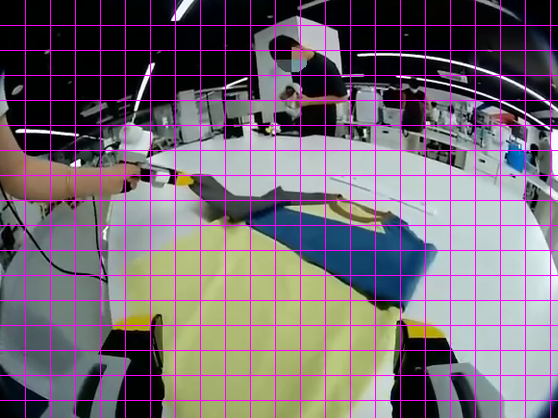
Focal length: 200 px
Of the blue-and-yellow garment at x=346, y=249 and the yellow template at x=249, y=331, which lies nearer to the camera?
the yellow template

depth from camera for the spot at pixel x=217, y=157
35.6 inches

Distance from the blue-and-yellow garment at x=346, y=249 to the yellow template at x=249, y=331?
6.9 inches

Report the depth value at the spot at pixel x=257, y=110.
138.8 inches

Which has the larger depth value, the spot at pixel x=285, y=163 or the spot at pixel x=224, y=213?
the spot at pixel x=285, y=163

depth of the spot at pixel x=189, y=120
181.1 inches

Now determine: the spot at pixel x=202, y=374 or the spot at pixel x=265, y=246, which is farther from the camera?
the spot at pixel x=265, y=246

